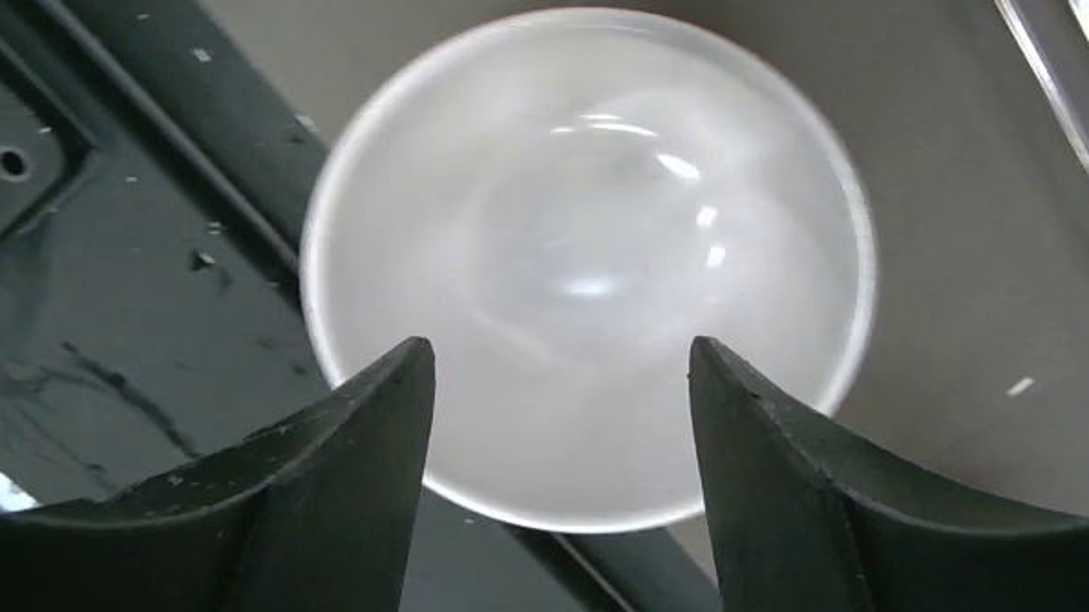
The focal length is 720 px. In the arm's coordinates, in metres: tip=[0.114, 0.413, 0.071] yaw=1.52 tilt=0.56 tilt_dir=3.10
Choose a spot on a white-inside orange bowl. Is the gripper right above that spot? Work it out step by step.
White-inside orange bowl: at (589, 251)
Where the gripper would land: (564, 268)
Error right in the image ≈ 0.007 m
Error up in the image ≈ 0.004 m
Image right, in the arm's axes = (cos(yaw), sin(yaw)) = (cos(1.52), sin(1.52)) = (0.051, 0.999)
Image up, in the arm's axes = (-sin(yaw), cos(yaw)) = (-0.999, 0.051)
Move = error right × image right + error up × image up = 0.007 × (0.051, 0.999) + 0.004 × (-0.999, 0.051) = (-0.004, 0.007) m
Goal = tip + move = (0.114, 0.413) + (-0.004, 0.007) = (0.110, 0.420) m
Distance to move = √((-0.004)² + 0.007²) = 0.008 m
Lined up (within 0.02 m)? 0.008 < 0.02, so yes
